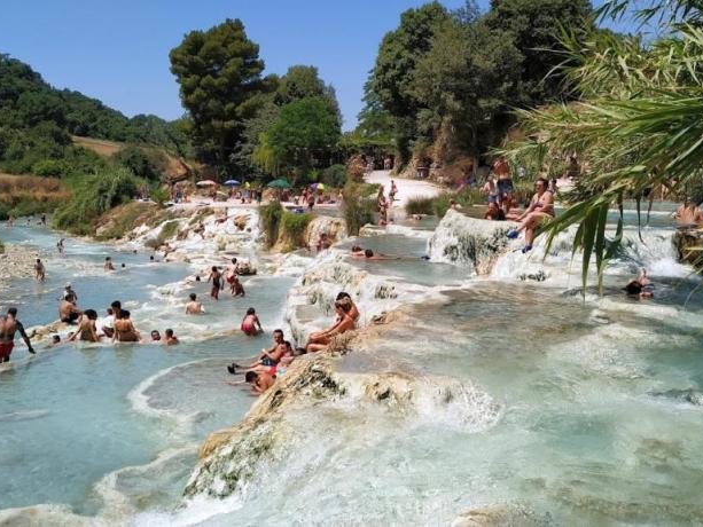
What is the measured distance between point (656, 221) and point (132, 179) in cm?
3626

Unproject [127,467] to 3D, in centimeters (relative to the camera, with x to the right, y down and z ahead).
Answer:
(-247, 226, 788)

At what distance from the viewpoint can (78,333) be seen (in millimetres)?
14920

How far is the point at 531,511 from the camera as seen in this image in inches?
184

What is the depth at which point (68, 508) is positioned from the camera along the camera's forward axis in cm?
702

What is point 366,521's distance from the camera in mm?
4952

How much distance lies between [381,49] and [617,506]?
147 ft

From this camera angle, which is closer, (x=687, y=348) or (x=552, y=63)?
(x=687, y=348)

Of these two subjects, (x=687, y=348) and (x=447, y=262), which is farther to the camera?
(x=447, y=262)

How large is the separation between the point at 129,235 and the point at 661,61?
35.6m

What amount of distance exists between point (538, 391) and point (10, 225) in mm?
51168

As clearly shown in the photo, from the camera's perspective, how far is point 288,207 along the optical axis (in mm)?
32367

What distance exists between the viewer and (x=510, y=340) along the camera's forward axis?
859 cm

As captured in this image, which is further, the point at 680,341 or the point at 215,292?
the point at 215,292

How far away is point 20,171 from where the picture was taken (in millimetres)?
67655

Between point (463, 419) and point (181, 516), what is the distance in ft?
8.68

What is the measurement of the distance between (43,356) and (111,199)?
33.0 metres

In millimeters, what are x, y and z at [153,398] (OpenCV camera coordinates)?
(-2952, 2006, 10596)

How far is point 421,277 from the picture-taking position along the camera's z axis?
13836 millimetres

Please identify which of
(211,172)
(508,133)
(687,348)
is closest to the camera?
(687,348)

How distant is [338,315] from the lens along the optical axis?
10.5 m

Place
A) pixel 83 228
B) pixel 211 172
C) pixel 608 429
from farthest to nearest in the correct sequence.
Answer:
pixel 211 172 > pixel 83 228 > pixel 608 429

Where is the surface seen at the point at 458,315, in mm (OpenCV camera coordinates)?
(1505, 735, 9917)
